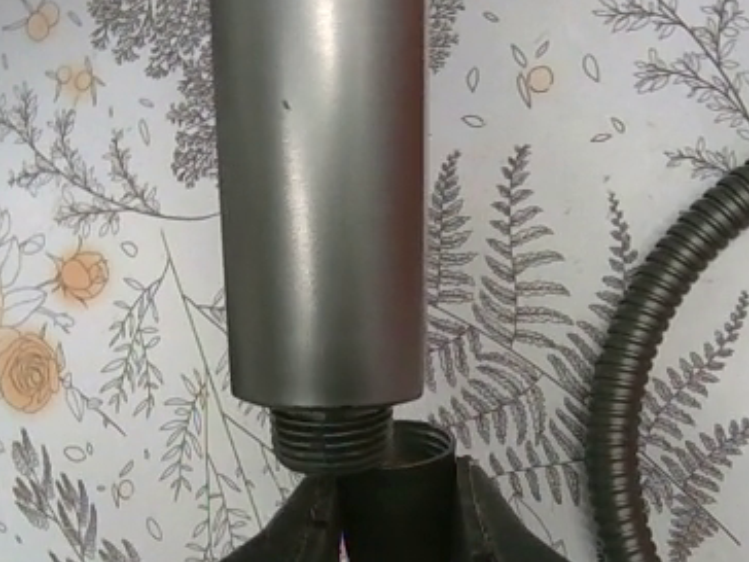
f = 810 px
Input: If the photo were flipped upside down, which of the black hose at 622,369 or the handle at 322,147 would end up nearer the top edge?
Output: the black hose
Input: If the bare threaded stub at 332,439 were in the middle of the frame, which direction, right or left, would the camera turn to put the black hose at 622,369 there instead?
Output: right
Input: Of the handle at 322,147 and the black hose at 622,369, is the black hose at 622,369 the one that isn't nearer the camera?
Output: yes
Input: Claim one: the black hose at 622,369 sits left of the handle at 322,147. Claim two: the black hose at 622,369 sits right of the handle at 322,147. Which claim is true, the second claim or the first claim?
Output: the second claim
